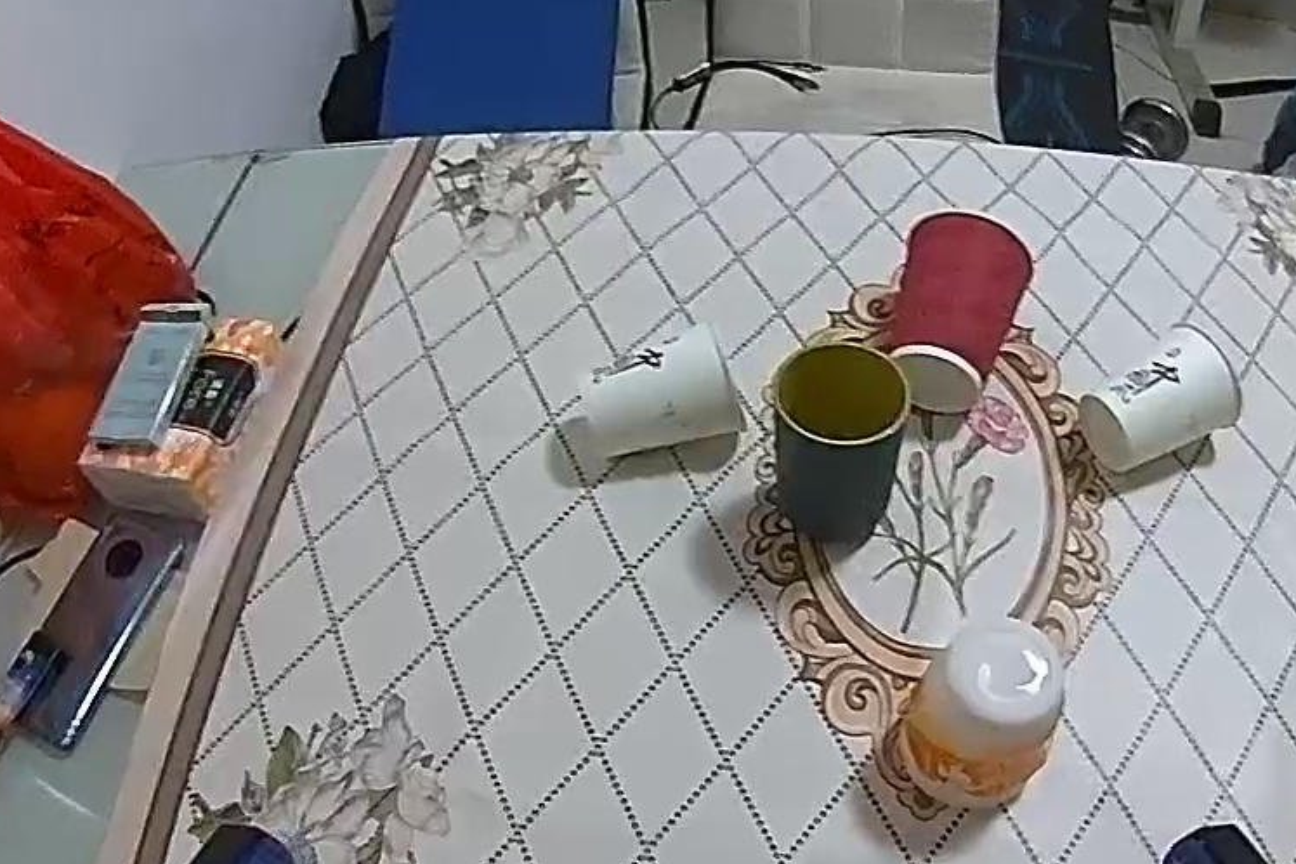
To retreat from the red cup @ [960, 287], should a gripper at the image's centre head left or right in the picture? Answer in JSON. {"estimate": "left"}
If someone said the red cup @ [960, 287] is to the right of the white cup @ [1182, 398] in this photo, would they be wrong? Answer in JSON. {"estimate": "yes"}
